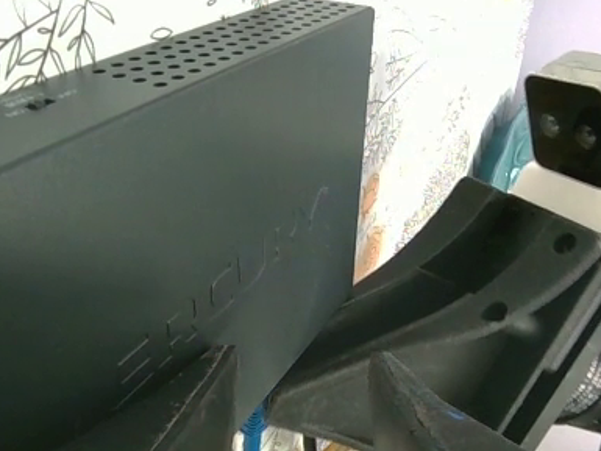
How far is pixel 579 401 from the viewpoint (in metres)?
0.237

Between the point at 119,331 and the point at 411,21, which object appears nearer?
the point at 119,331

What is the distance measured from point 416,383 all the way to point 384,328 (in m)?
0.107

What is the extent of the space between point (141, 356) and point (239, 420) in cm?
5.7

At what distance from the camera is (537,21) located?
1.905 ft

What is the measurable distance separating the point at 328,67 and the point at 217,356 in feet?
0.258

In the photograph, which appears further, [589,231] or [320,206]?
[589,231]

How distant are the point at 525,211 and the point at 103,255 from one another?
0.178m

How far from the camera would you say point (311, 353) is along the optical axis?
0.210 m

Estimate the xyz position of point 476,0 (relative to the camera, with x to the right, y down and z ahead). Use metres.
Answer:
(0.103, -0.130, 0.368)

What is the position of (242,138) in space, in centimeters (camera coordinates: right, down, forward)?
(-1.2, -1.8, 13.3)

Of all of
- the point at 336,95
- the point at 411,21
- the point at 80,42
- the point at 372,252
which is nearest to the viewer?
the point at 80,42

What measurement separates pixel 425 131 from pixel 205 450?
0.272m

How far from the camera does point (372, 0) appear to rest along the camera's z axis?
0.237 metres

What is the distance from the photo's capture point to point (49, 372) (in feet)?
0.322

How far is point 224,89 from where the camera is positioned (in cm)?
12.4

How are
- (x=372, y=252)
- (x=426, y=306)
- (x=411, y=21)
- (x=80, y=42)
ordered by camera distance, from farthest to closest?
(x=372, y=252) > (x=411, y=21) > (x=426, y=306) > (x=80, y=42)

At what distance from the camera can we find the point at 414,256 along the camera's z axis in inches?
9.36

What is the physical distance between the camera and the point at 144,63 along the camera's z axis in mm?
125

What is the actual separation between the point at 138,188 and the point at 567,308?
155 mm

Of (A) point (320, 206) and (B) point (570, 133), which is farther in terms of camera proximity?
(B) point (570, 133)

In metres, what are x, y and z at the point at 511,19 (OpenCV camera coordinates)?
(0.157, -0.152, 0.468)

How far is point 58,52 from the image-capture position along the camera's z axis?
11.7 cm
